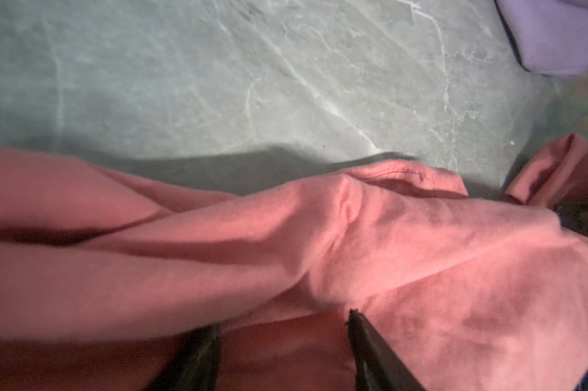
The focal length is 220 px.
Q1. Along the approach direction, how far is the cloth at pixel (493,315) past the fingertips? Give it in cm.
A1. about 2 cm

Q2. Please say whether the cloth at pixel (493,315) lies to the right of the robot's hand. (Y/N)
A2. Y

